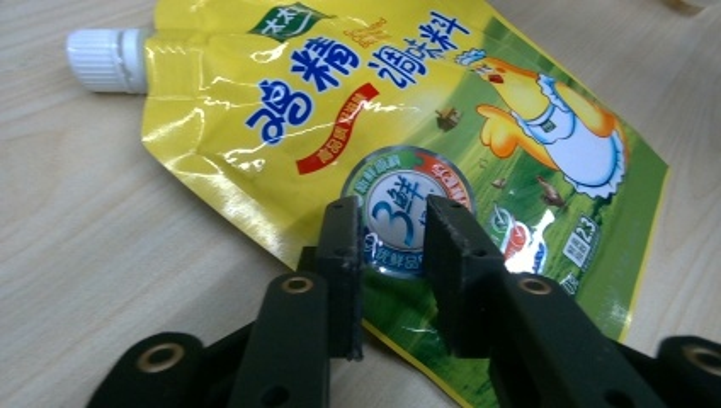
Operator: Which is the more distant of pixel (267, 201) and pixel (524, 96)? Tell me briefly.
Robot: Pixel (524, 96), by depth.
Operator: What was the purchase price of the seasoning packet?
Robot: The photo cannot show that.
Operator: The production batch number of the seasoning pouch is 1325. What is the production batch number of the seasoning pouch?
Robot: 1325
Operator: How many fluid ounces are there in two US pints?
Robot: There are 32 US fluid ounces in two US pints.
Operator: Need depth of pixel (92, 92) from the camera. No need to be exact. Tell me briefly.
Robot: It's 131 millimeters away.
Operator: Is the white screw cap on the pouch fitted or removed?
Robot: Fitted.
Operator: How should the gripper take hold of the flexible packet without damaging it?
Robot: Grip it gently, without squeezing hard.
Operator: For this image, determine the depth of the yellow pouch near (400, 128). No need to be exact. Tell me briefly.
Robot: Around 106 millimeters.
